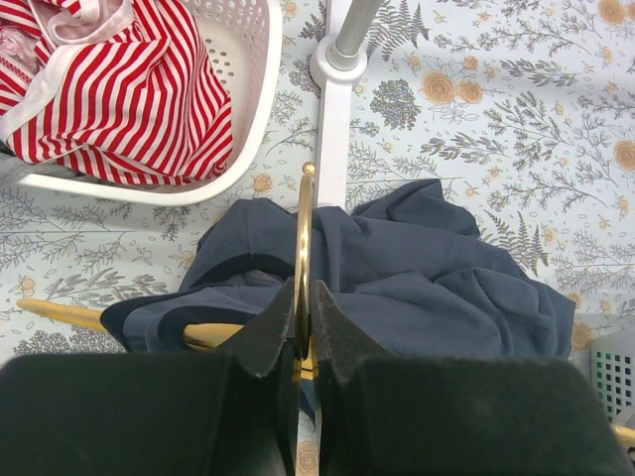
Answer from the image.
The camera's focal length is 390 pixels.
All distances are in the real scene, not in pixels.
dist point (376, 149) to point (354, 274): 151 millimetres
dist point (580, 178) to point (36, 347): 614 millimetres
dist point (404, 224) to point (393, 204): 33 millimetres
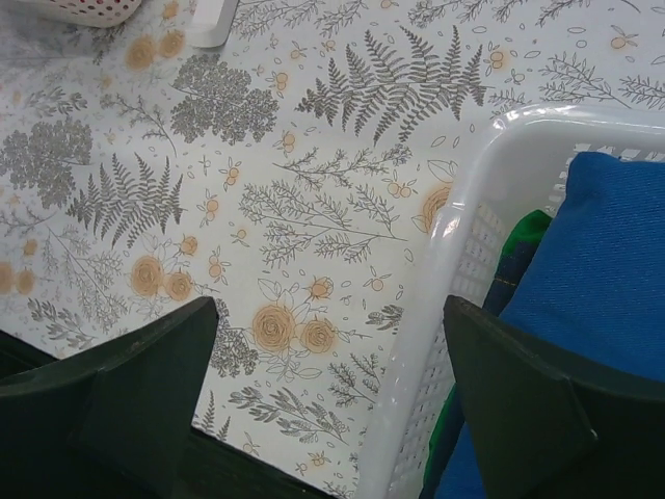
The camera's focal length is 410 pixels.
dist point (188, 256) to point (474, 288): 264 millimetres
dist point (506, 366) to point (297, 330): 255 millimetres
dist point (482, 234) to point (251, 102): 256 millimetres
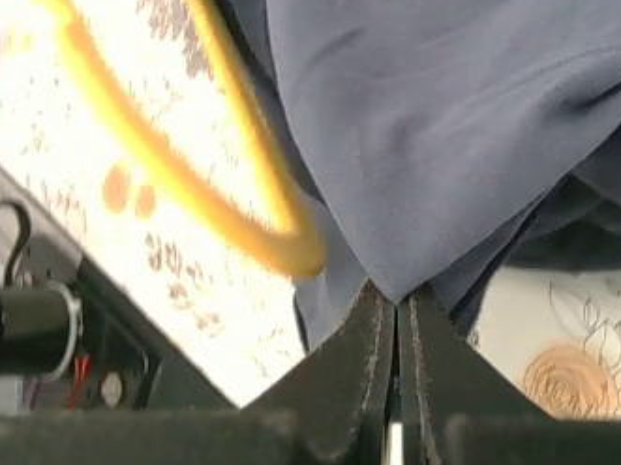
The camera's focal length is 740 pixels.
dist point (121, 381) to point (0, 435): 476 millimetres
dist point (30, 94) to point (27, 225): 119 millimetres
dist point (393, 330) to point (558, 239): 196 millimetres
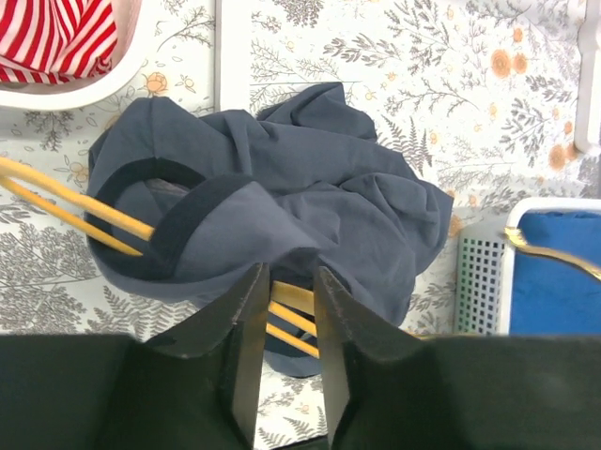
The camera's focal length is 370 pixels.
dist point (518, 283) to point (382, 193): 207 millimetres
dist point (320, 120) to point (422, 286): 253 millimetres
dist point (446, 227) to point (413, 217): 61 millimetres
